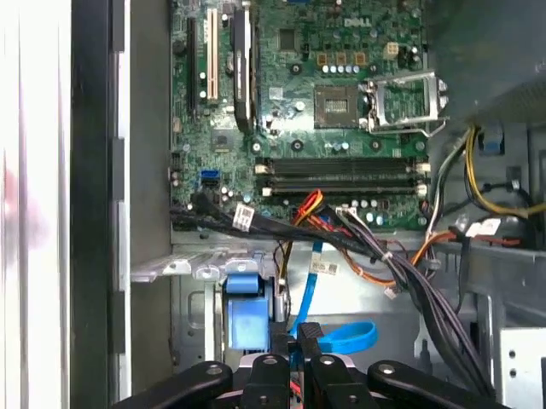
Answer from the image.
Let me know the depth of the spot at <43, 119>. Maybe 33.9 centimeters.
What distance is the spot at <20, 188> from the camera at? It's 33.7 centimeters away.
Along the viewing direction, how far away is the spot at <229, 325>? 17.9 centimeters or so.
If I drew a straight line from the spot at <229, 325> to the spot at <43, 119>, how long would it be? Roughly 30.3 centimeters in a straight line.
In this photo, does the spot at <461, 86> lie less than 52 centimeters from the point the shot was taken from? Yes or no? yes
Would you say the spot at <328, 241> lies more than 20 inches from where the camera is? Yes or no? no
